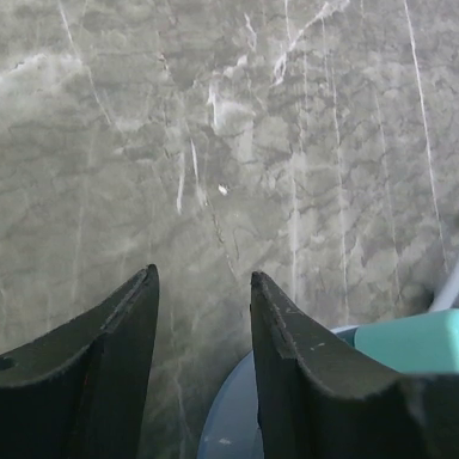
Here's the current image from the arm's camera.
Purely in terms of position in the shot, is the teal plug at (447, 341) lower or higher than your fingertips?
The teal plug at (447, 341) is lower in the shot.

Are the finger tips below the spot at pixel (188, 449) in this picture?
No.

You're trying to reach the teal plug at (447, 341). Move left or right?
The lateral correction needed for the teal plug at (447, 341) is to the right.

